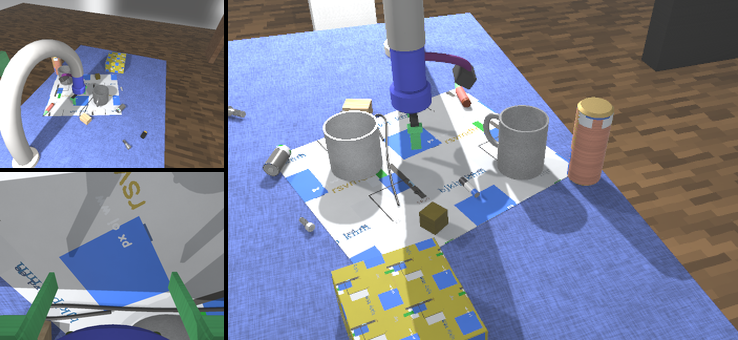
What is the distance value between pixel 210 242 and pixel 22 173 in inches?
5.47

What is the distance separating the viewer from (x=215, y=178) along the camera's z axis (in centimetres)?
9.7

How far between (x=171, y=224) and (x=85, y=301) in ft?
0.352

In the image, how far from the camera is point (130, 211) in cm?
10.9

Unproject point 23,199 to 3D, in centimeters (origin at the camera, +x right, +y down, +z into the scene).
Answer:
(-6.1, -3.9, 10.8)

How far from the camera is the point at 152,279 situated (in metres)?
0.139

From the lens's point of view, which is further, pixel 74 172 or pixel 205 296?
pixel 205 296

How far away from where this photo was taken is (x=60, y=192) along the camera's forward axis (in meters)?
0.104

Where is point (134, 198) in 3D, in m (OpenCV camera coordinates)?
(0.015, -0.038, 0.105)

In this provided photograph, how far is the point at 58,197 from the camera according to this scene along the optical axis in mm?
106

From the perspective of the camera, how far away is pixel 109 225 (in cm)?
11.5

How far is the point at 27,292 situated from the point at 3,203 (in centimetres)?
8.6

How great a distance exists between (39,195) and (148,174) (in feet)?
0.240

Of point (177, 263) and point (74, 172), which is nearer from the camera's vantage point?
point (74, 172)

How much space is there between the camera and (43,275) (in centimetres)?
14.2

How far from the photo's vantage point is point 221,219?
0.110 m

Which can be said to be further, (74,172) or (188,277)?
(188,277)

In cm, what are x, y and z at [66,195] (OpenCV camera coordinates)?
(-3.1, -4.0, 10.5)

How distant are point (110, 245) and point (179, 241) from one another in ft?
0.171

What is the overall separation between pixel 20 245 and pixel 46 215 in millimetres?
36

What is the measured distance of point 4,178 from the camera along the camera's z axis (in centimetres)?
10.1
